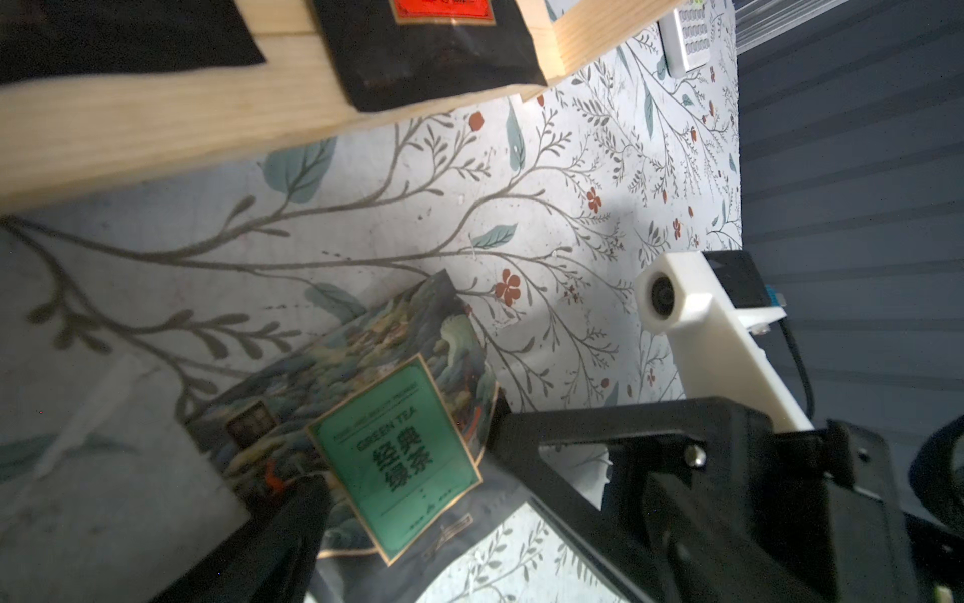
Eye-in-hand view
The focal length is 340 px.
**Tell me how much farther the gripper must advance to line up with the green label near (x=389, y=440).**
Roughly 16 millimeters.

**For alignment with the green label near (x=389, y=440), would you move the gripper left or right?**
Left.

